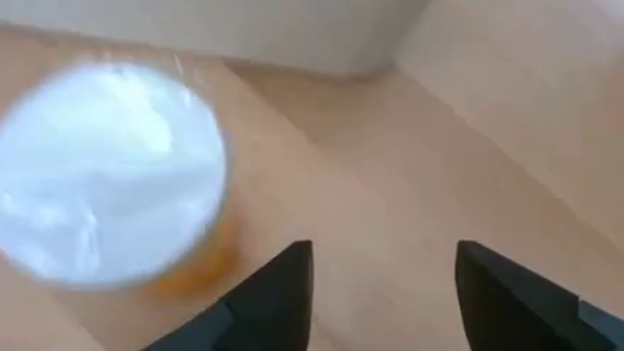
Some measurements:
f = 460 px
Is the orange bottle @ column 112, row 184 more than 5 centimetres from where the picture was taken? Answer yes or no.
Yes.
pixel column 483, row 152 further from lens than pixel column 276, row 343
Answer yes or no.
Yes.
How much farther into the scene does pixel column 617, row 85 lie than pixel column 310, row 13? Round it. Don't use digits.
Five centimetres.
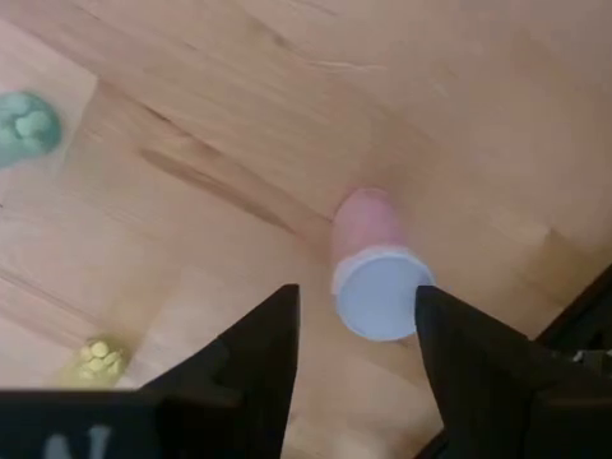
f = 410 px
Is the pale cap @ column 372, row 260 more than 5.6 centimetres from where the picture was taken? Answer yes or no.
Yes.
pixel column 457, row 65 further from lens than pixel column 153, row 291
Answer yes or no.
No.
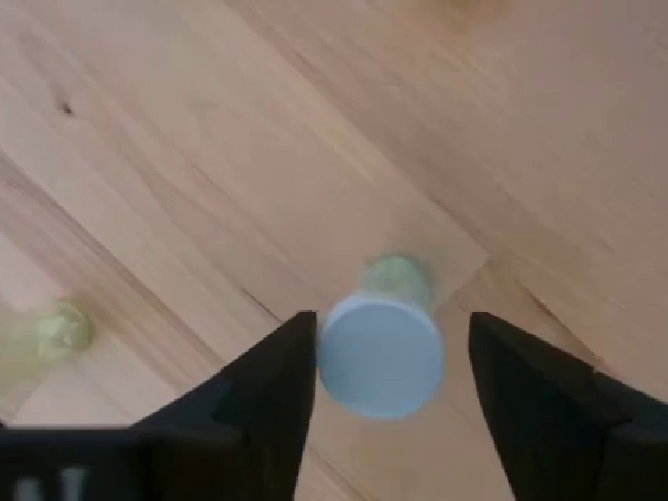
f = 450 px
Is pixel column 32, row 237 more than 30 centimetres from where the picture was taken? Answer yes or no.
No.
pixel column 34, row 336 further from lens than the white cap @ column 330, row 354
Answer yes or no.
Yes.
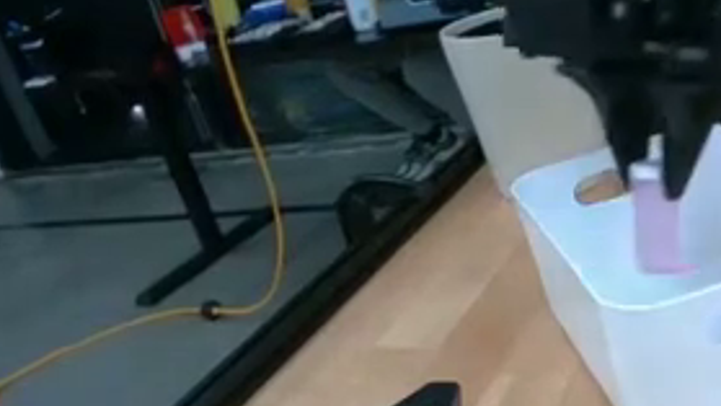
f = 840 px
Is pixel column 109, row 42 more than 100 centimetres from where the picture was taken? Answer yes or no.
Yes.
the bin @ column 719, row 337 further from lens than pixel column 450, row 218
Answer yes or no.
No.
